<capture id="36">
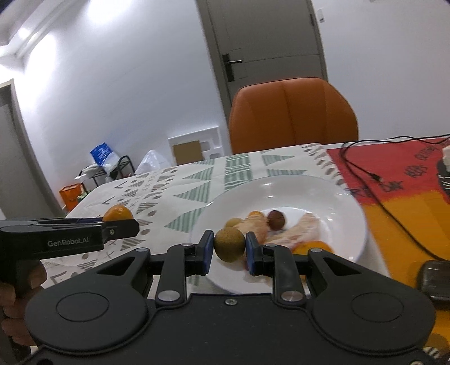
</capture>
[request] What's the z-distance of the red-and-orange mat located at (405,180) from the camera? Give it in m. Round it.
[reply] 0.29
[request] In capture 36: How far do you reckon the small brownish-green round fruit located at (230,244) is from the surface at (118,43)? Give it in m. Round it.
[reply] 2.06
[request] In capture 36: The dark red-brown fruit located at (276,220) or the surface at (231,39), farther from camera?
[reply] surface at (231,39)
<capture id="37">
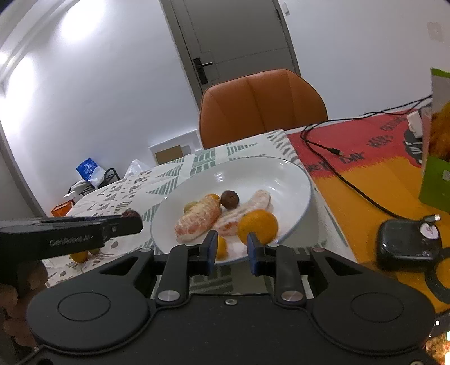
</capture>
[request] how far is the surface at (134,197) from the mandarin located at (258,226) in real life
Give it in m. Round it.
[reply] 0.32
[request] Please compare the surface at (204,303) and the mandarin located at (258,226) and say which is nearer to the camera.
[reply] surface at (204,303)
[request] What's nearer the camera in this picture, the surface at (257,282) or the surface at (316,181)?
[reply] surface at (257,282)
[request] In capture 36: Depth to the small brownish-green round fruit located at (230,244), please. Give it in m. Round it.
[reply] 0.12
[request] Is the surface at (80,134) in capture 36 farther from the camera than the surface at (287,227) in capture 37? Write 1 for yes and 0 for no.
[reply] 1
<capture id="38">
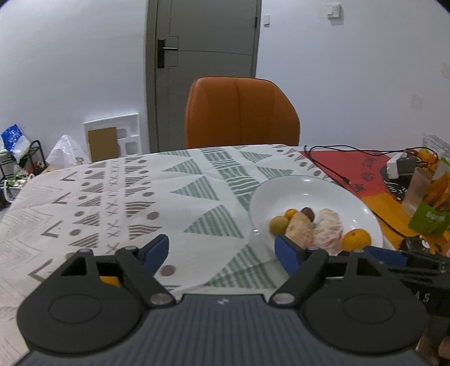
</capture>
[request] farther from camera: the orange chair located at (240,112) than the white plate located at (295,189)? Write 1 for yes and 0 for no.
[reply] 1
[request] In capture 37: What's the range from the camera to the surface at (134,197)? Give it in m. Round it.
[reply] 0.41
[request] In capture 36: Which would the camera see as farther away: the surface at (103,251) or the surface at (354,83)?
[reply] surface at (354,83)
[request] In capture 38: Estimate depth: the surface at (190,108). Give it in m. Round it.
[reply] 0.63
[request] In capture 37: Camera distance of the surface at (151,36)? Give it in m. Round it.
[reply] 1.31
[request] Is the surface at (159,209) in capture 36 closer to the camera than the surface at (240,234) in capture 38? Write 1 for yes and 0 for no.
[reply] 0
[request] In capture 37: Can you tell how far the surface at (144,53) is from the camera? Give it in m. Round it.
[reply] 1.38
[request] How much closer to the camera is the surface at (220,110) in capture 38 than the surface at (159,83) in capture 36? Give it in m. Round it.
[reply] 0.84
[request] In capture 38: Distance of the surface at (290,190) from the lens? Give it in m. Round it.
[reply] 0.34
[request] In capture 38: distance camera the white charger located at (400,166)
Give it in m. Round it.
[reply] 0.44
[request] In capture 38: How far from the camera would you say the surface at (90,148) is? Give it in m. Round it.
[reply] 1.40
